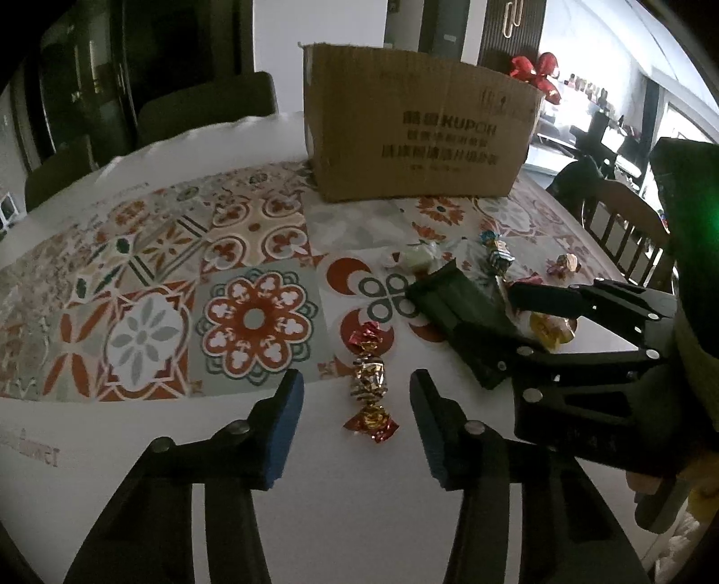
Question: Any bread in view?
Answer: No.

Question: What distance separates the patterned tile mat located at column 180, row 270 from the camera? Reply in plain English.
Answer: That's 194 mm.

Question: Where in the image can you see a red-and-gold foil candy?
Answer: column 370, row 380

